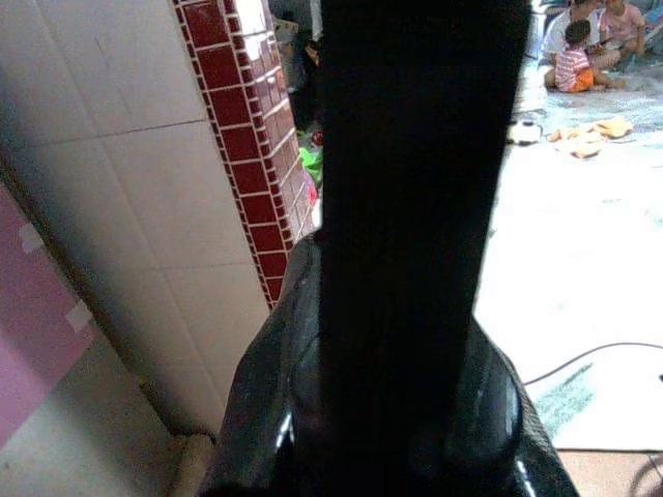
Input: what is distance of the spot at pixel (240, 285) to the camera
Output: 71.9 centimeters.
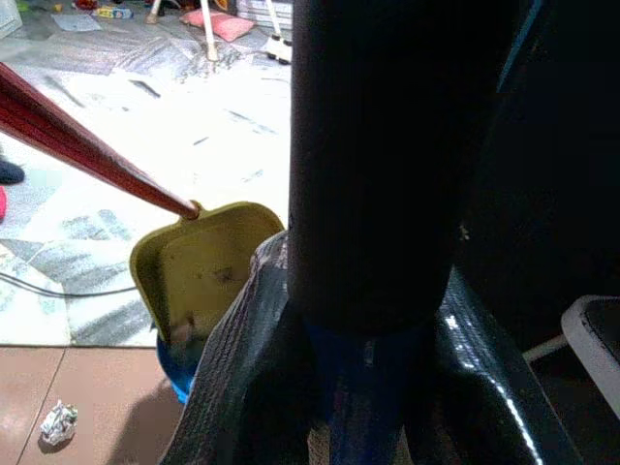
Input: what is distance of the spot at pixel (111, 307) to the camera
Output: 94.9 centimeters.
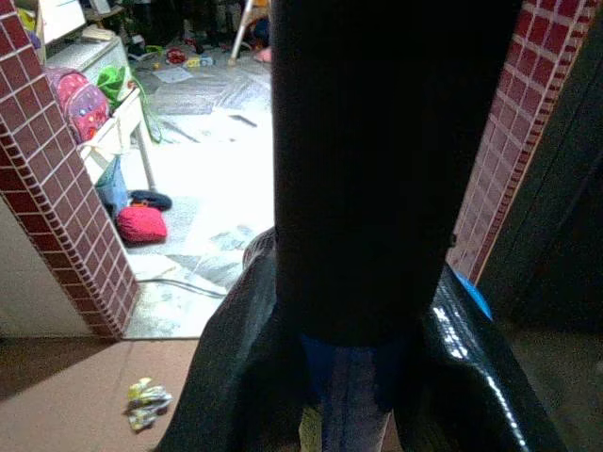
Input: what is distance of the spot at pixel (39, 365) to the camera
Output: 93.0 centimeters.
